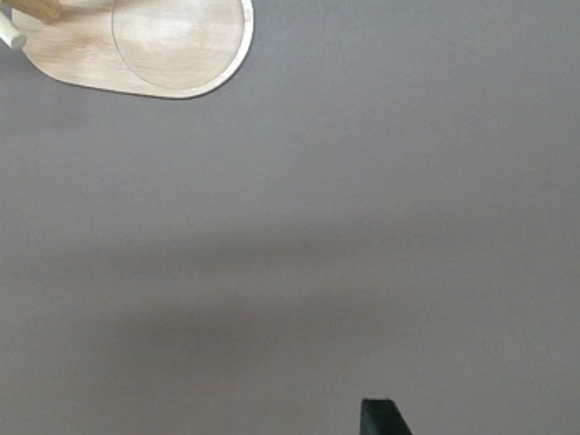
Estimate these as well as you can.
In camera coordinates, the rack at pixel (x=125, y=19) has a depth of 55.4 centimetres.
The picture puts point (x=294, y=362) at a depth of 62.9 centimetres.
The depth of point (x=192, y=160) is 58.8 centimetres.
